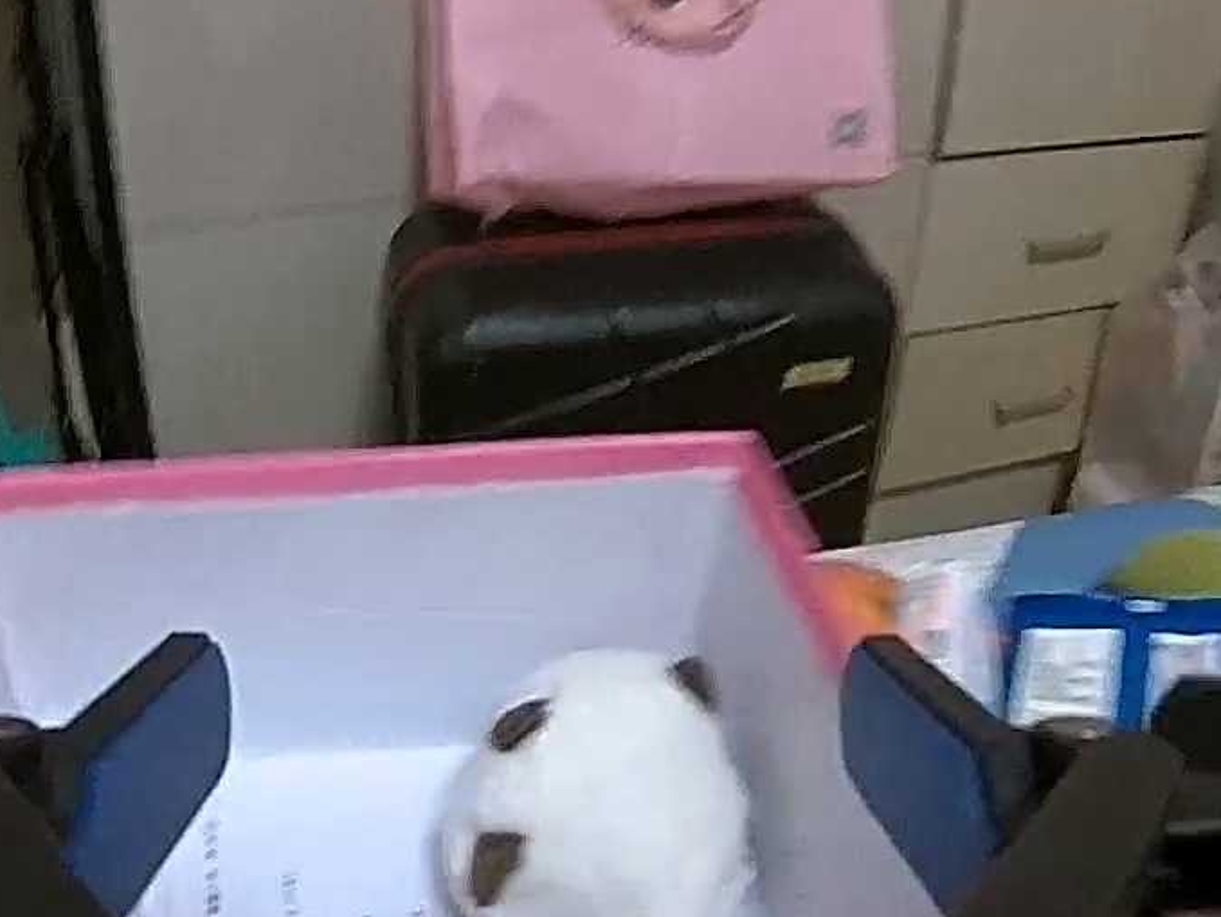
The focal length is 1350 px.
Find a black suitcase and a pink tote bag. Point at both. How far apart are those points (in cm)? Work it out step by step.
Black suitcase: at (645, 350), depth ≈ 91.3 cm
Pink tote bag: at (654, 27), depth ≈ 90.9 cm
Gap across the image ≈ 22.3 cm
Depth gap = 91.3 - 90.9 = 0.4 cm
Total distance = sqrt(gap across the image^2 + depth gap^2) = sqrt(22.3^2 + 0.4^2) = 22.3 cm
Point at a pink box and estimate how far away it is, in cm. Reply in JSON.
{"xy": [323, 476], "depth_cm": 33.7}
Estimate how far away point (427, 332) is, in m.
0.906
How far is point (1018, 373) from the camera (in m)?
1.356
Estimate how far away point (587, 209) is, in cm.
95.0
